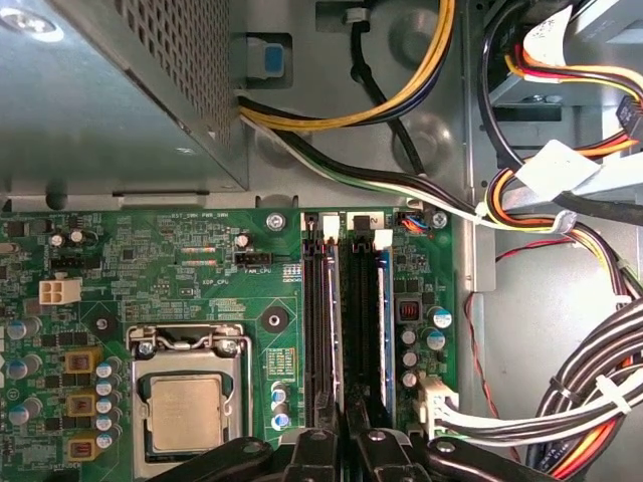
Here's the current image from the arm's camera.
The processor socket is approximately 3 centimetres in width.
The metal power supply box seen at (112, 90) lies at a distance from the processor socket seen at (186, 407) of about 14 centimetres.
